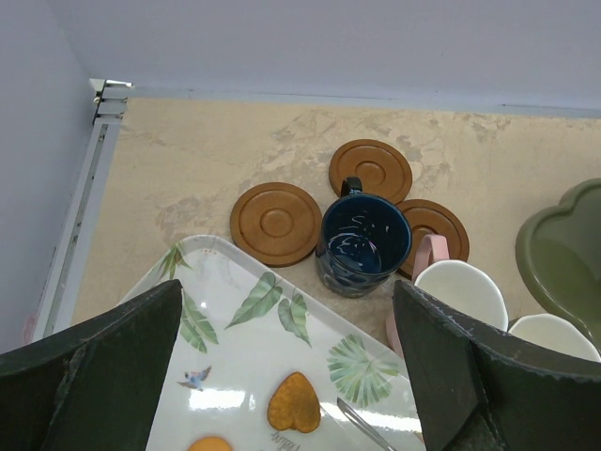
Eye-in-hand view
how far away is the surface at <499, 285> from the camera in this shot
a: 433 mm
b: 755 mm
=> a
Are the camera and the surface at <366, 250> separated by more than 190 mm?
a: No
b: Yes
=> b
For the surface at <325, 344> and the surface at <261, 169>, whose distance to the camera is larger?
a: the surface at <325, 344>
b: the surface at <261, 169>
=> b
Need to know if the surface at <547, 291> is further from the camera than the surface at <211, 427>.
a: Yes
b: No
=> a
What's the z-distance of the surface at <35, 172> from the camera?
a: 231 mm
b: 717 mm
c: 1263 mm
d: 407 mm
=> d
